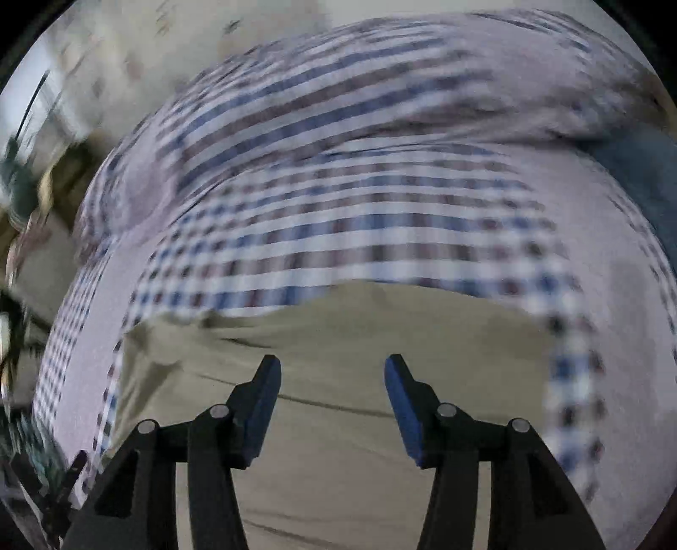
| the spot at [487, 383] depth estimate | 209 mm. |
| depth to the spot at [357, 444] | 211 mm. |
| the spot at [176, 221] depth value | 531 mm. |
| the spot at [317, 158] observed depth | 479 mm. |
